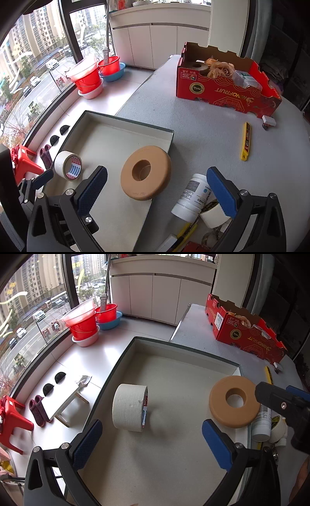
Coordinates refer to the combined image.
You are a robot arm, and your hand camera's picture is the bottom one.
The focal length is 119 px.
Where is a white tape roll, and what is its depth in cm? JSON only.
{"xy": [130, 407], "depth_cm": 10.7}
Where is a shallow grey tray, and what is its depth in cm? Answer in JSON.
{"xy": [174, 351], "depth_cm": 19.9}
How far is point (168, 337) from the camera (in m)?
1.140
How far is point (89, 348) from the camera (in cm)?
103.8
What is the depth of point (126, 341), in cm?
108.9
